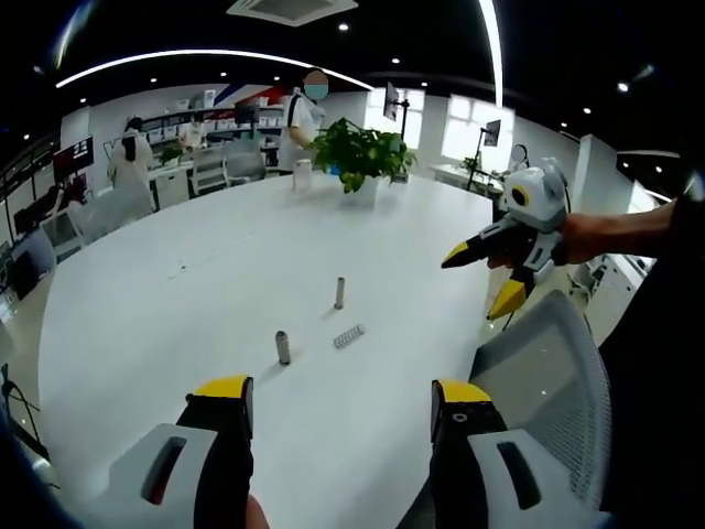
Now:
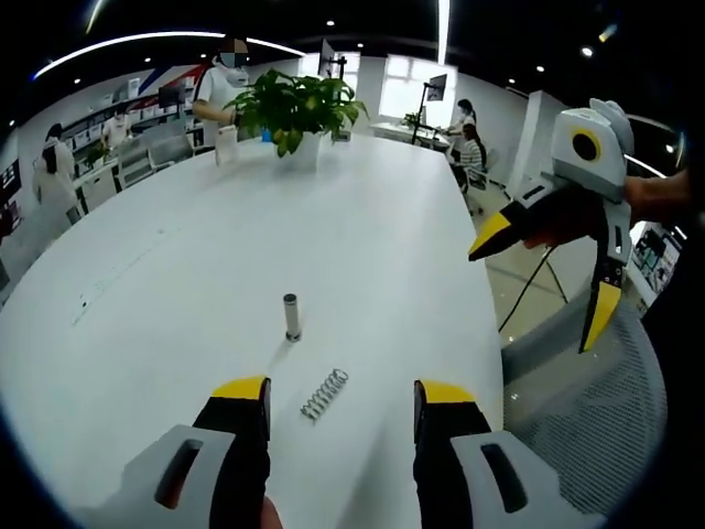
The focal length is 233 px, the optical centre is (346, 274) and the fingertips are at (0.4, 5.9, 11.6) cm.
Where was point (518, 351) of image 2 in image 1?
[487, 347]
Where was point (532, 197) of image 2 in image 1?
[489, 233]
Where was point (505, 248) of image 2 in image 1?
[467, 263]
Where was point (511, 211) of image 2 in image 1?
[472, 240]
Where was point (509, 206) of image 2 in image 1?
[473, 238]
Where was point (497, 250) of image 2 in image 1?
[461, 264]
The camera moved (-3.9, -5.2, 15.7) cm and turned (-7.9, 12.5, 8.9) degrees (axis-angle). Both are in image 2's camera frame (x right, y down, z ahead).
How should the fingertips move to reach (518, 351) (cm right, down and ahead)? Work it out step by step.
Same point in image 1: (487, 347)
Lens distortion: too large to triangulate
Estimated depth ≈ 21.8 cm
Right of the camera ≈ 21.0 cm
Down from the camera ≈ 9.3 cm
From the fingertips = (right, down, depth) - fingertips = (21.0, 9.3, 21.8) - (0.4, 5.9, 11.6) = (20.6, 3.4, 10.2) cm
Between the fingers? no
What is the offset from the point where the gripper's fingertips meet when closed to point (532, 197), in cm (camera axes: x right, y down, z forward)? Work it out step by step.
Same point in image 1: (489, 233)
Lens distortion: too large to triangulate
Estimated depth ≈ 14.6 cm
Right of the camera ≈ 16.1 cm
Down from the camera ≈ -6.7 cm
From the fingertips = (right, down, depth) - fingertips = (16.1, -6.7, 14.6) - (0.4, 5.9, 11.6) = (15.7, -12.6, 3.0) cm
Between the fingers? no
